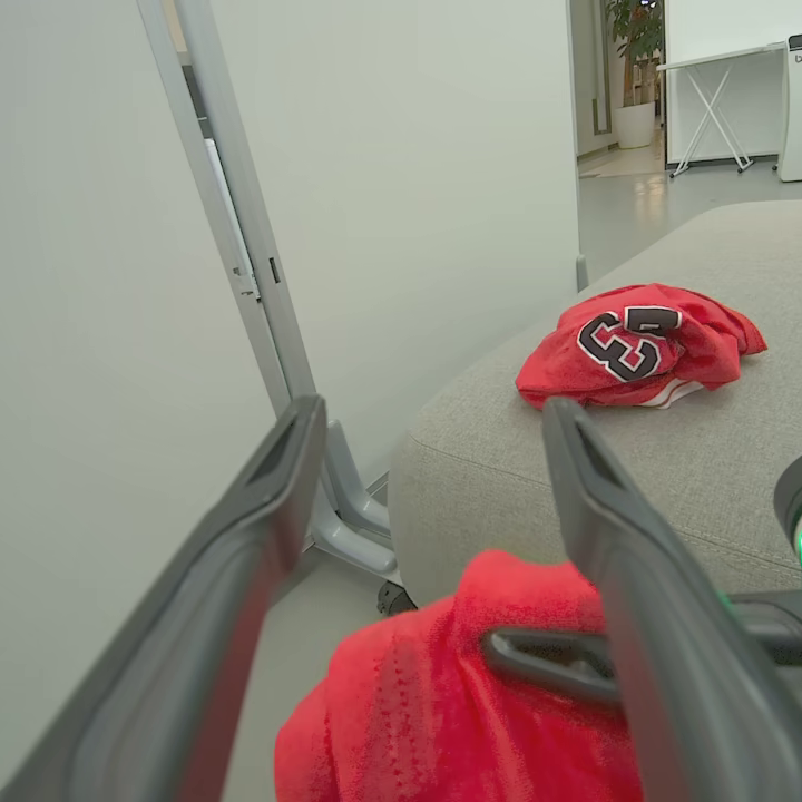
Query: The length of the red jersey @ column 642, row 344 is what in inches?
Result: 8 in
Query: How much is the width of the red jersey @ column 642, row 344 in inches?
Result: 4 in
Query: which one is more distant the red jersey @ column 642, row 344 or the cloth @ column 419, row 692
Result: the red jersey
